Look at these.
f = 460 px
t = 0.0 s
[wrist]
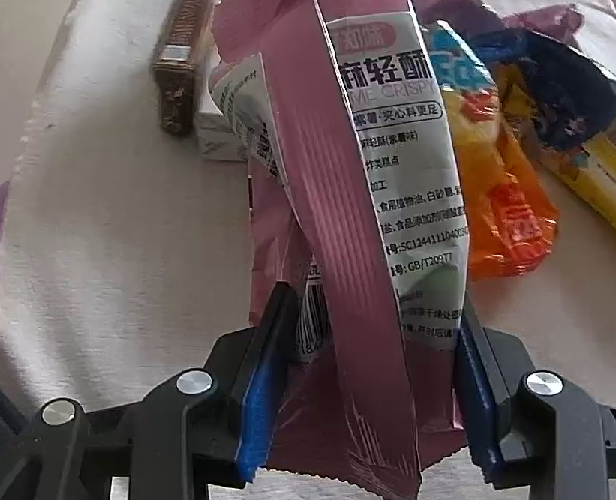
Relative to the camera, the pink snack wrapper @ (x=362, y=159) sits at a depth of 9 centimetres.
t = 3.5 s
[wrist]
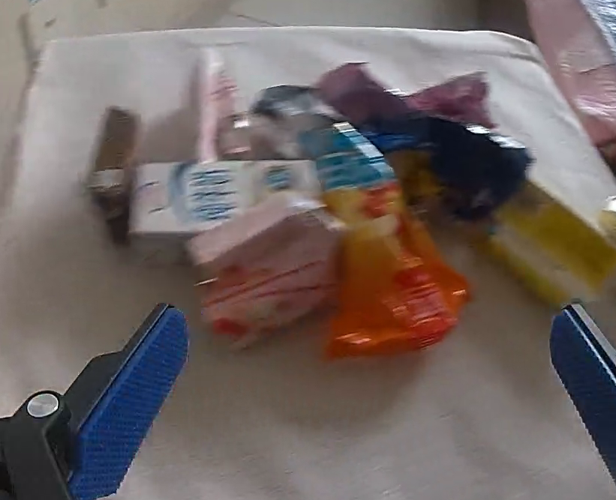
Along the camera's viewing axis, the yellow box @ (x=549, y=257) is 29 centimetres out.
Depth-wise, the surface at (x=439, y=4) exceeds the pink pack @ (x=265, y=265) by 108 centimetres.
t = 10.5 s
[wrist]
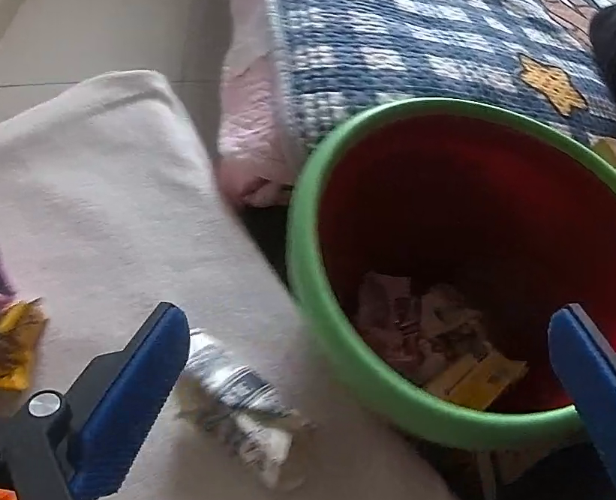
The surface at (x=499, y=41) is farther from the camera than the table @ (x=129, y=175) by 10 centimetres.
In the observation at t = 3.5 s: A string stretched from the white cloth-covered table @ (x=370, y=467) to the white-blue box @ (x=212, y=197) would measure 18 centimetres.
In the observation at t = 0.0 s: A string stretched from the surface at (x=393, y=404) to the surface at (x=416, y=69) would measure 7 centimetres.
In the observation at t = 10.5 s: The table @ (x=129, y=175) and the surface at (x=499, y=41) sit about 40 centimetres from each other.
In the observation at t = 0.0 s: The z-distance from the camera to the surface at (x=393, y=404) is 10 centimetres.
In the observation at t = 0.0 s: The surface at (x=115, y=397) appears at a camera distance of 19 centimetres.
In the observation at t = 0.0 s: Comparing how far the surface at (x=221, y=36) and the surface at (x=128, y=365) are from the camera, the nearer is the surface at (x=221, y=36).
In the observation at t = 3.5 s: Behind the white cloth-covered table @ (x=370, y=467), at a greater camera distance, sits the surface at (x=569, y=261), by 4 centimetres.
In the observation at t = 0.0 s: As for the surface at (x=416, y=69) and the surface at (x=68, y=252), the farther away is the surface at (x=68, y=252).
